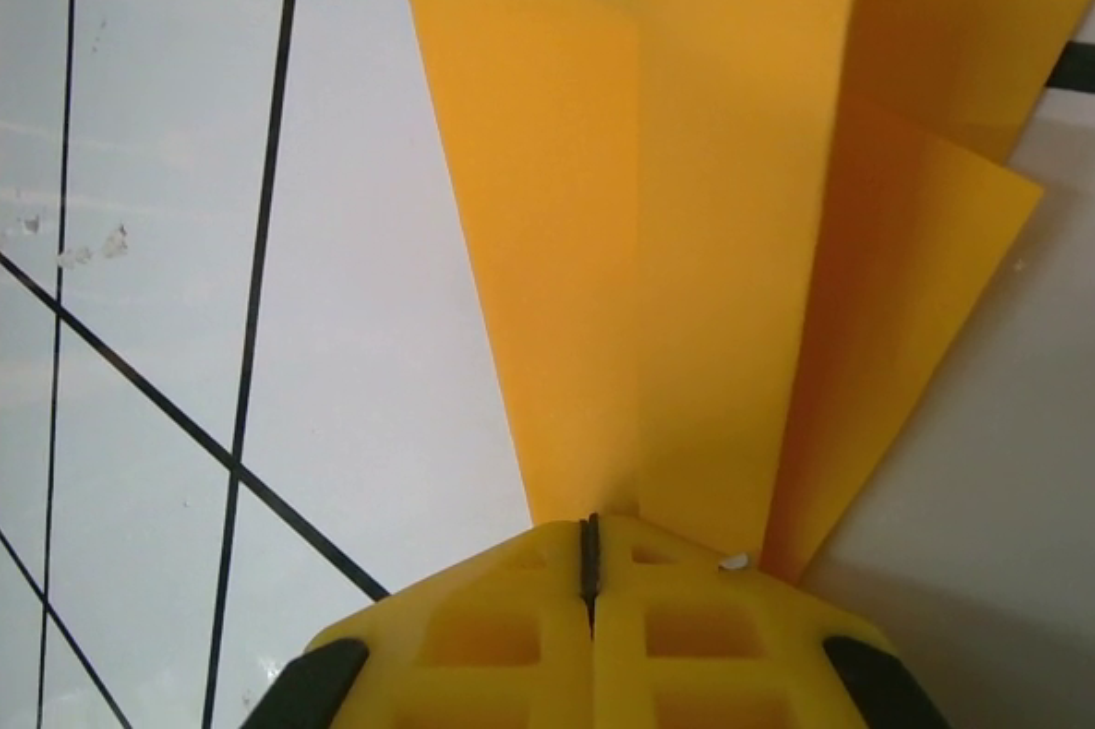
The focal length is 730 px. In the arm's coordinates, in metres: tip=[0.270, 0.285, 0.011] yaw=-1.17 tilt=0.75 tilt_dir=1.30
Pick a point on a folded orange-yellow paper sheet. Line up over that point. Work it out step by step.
Folded orange-yellow paper sheet: pixel (726, 192)
Spot straight below the gripper: (608, 554)
Gap right in the image ≈ 0.021 m
Gap up in the image ≈ 0.045 m
Image right, in the arm's axes = (cos(yaw), sin(yaw)) = (cos(-1.17), sin(-1.17)) = (0.390, -0.921)
Image up, in the arm's axes = (-sin(yaw), cos(yaw)) = (0.921, 0.390)
Move = gap right × image right + gap up × image up = 0.021 × (0.390, -0.921) + 0.045 × (0.921, 0.390) = (0.050, -0.002) m
New position = tip + move = (0.270, 0.285) + (0.050, -0.002) = (0.320, 0.283) m
Distance to move = √(0.050² + (-0.002)²) = 0.050 m
Lined up before the move (within 0.02 m)? 0.050 ≥ 0.02, so no
